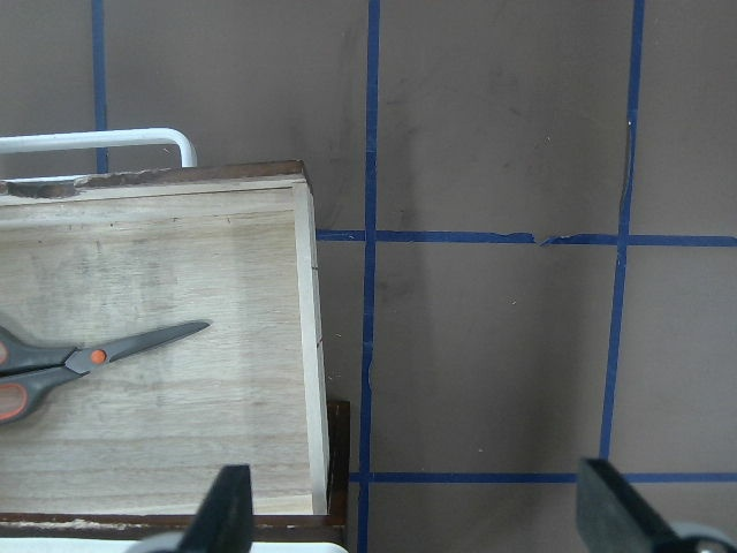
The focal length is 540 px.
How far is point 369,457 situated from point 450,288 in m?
0.185

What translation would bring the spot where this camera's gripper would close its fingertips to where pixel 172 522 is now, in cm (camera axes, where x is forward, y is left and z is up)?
(16.2, 13.2, -9.0)

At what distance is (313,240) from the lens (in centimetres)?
35.8

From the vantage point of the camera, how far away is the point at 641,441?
529mm

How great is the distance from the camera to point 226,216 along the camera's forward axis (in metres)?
0.369

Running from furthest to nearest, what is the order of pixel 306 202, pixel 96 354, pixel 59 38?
pixel 59 38, pixel 96 354, pixel 306 202

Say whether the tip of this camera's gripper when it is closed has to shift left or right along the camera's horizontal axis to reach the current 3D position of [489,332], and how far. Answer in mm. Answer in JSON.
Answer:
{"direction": "right", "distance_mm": 102}

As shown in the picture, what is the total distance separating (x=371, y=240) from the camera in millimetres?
492

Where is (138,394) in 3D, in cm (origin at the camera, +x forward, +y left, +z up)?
(38.1, 16.5, -8.3)

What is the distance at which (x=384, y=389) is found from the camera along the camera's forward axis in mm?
514

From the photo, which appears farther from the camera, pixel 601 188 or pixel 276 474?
pixel 601 188

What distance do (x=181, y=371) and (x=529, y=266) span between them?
31.7cm

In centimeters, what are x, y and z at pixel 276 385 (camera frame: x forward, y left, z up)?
(38.3, 6.7, -7.7)

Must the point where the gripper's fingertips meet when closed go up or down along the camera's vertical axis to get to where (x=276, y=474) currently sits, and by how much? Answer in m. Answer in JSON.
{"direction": "down", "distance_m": 0.084}

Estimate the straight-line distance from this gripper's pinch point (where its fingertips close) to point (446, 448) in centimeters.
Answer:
38.5

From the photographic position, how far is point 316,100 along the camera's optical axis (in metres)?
0.473

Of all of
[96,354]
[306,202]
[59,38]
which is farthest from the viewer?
[59,38]

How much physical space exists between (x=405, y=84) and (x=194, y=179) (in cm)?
23.5

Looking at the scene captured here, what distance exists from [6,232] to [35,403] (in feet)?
0.402

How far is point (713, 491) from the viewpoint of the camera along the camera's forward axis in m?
0.539

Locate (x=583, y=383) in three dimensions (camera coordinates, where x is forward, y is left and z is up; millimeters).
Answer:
(518, -206, -101)

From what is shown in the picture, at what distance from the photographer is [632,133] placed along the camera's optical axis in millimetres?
484

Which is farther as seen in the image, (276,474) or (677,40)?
(677,40)

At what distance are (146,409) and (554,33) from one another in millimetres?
454

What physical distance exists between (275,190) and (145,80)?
226 millimetres

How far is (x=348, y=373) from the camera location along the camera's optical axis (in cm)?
51.0

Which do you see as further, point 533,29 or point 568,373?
point 568,373
